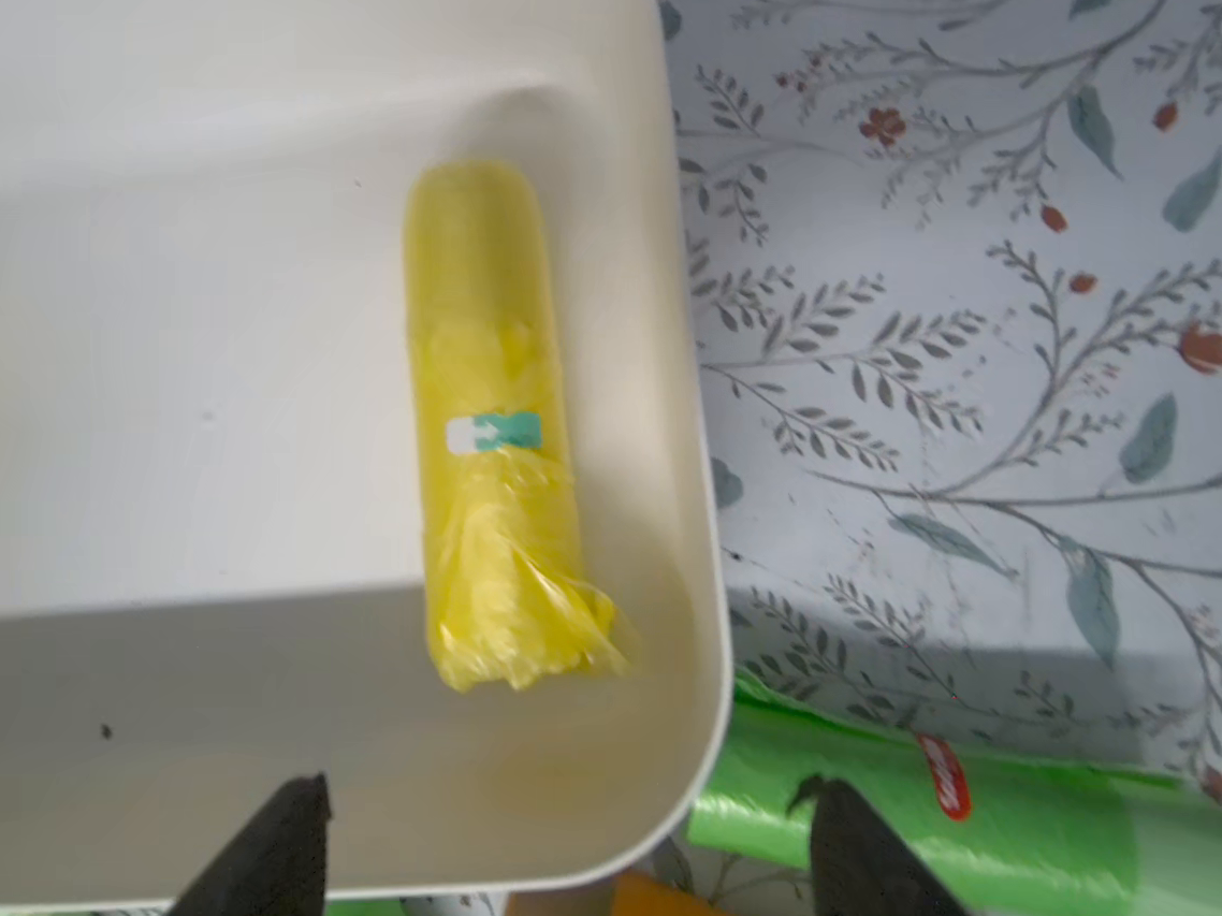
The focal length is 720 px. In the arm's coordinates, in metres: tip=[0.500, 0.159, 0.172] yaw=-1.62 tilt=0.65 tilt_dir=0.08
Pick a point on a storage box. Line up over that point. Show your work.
Storage box: at (201, 406)
Where the gripper would land: (617, 673)
Offset right in the image ≈ -0.158 m
Offset up in the image ≈ 0.082 m
Image right, in the arm's axes = (cos(yaw), sin(yaw)) = (cos(-1.62), sin(-1.62)) = (-0.049, -0.999)
Image up, in the arm's axes = (-sin(yaw), cos(yaw)) = (0.999, -0.049)
Move = offset right · image right + offset up · image up = -0.158 · (-0.049, -0.999) + 0.082 · (0.999, -0.049) = (0.090, 0.154) m
Target = tip + move = (0.500, 0.159) + (0.090, 0.154) = (0.590, 0.313) m
Length of the move = √(0.090² + 0.154²) = 0.178 m
Lined up before moving (within 0.02 m)? 0.178 ≥ 0.02, so no
